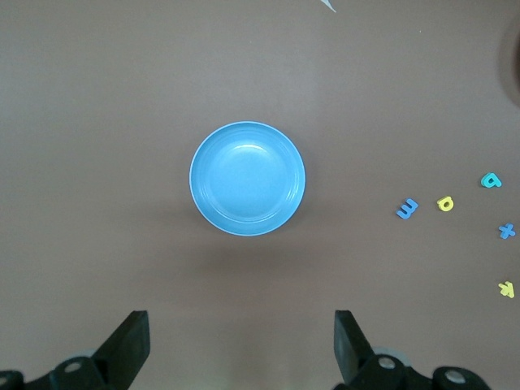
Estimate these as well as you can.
Q1. What up/down adjustment of the end effector, in its own frame, centers it on the blue plate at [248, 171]? Round it. Spell it out.
A1. up by three inches

Q2. Along the approach direction, how far is the blue plate past the fingertips? Round it. Spell it out.
A2. sixteen inches

